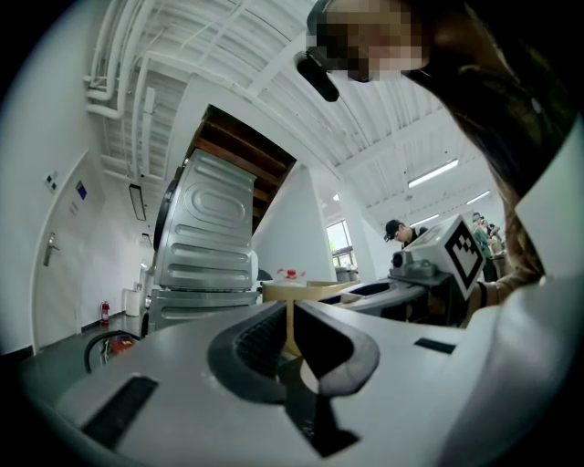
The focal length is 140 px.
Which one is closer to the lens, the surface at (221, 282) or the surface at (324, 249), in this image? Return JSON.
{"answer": "surface at (221, 282)"}

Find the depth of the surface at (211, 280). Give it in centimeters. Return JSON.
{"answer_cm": 56}

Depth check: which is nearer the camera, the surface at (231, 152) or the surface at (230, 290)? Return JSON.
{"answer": "surface at (230, 290)"}

